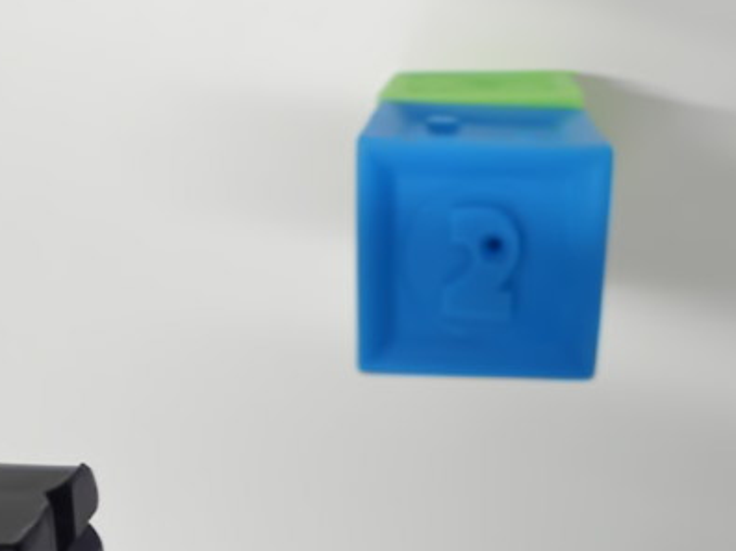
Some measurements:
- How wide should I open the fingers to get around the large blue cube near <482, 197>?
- From the image, the width of the large blue cube near <482, 197> is estimated at 2.1 in.
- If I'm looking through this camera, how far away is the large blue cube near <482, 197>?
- The scene depth at the large blue cube near <482, 197> is 7.8 in.
